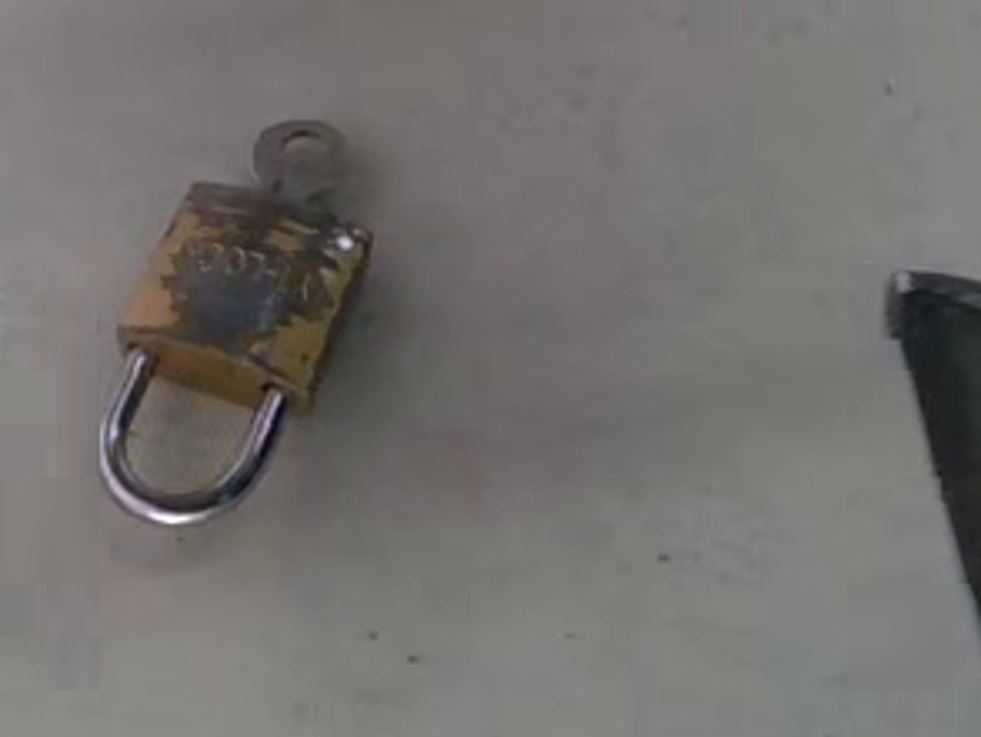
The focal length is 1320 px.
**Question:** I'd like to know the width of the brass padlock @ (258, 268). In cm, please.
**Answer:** 2.2 centimetres

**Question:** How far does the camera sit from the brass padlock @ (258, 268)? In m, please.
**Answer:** 0.148 metres

